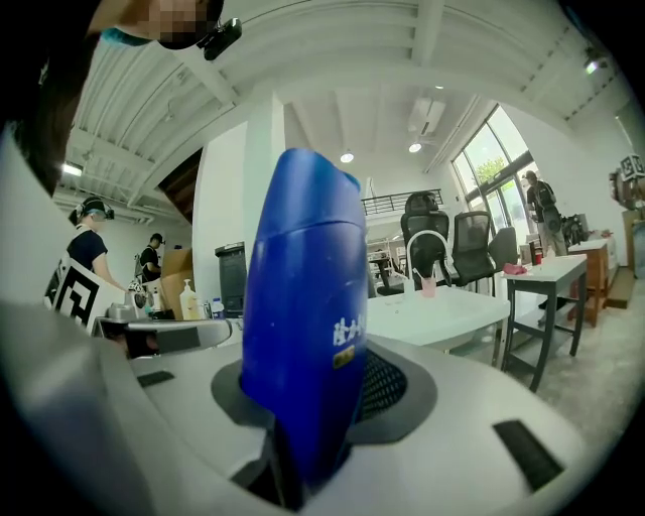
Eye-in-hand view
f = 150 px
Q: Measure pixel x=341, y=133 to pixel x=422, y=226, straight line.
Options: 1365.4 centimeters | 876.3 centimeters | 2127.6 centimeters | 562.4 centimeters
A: 562.4 centimeters
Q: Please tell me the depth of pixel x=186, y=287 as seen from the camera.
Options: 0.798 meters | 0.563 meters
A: 0.798 meters
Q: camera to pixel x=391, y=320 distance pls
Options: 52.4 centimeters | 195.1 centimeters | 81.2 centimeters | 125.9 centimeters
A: 52.4 centimeters
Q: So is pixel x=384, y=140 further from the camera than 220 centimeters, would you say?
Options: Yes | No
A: Yes
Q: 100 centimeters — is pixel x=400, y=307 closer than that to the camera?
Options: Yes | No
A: Yes
